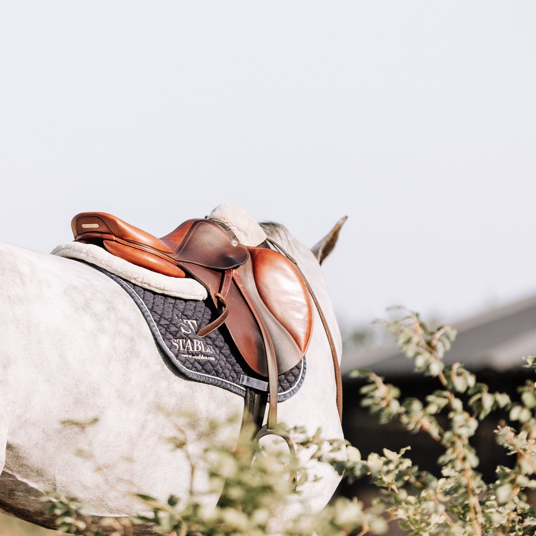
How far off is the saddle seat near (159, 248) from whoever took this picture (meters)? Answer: approximately 2.12 m
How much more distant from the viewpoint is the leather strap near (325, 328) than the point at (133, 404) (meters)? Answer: approximately 0.59 m
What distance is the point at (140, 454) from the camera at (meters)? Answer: approximately 1.85 m
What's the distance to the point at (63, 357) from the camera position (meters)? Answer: approximately 1.73 m
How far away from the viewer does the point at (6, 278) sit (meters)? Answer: approximately 1.71 m
